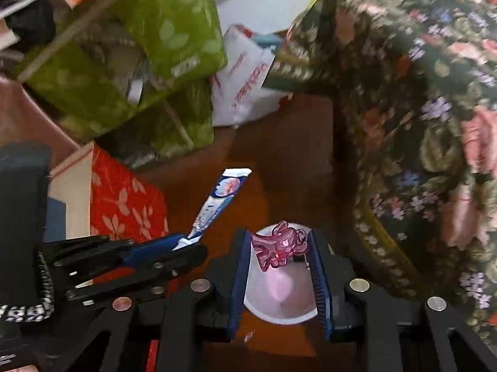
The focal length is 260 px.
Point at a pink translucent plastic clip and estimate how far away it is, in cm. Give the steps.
Location: (286, 243)
Endpoints: (273, 228), (287, 260)
Apparent size = sqrt((287 - 273)^2 + (260 - 228)^2) = 35 px
Real size ≈ 1.8 cm
Distance = focal length * real size / apparent size = 260 * 1.8 / 35 = 13.4 cm
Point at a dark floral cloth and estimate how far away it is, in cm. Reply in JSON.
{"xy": [446, 85], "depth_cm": 17.8}
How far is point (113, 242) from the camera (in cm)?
16.6
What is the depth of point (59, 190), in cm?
45.3
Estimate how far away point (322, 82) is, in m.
0.413
